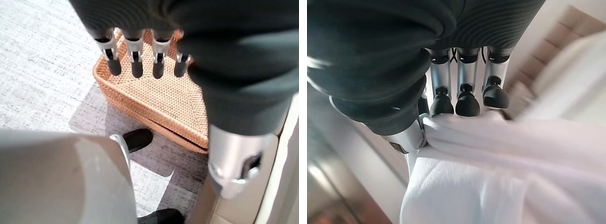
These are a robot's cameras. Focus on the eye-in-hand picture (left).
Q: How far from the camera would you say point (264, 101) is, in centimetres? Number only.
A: 6.0
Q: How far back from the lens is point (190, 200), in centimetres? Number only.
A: 51.9
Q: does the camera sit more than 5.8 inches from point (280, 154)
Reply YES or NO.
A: YES.
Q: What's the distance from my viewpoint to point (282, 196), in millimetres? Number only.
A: 281
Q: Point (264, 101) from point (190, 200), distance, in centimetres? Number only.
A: 55.5
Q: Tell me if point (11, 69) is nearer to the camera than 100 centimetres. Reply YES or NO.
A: YES.
